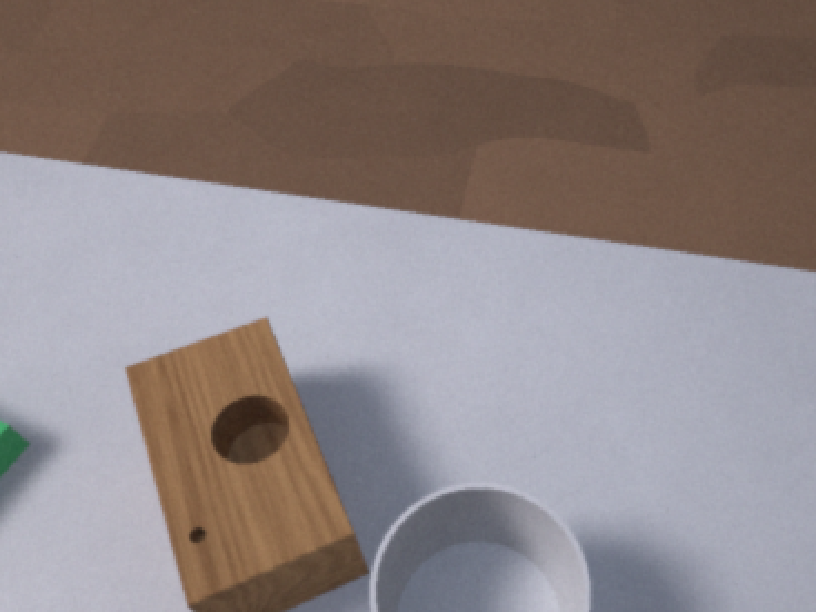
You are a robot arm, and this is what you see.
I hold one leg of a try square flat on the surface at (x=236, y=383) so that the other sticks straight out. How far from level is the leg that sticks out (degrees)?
90
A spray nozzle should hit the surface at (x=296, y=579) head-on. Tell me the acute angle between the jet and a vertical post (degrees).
90
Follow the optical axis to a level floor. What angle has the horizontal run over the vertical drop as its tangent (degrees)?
38
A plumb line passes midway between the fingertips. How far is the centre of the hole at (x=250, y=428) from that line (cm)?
12
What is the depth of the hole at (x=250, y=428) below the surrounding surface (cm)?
2
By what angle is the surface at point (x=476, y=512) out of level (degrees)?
87
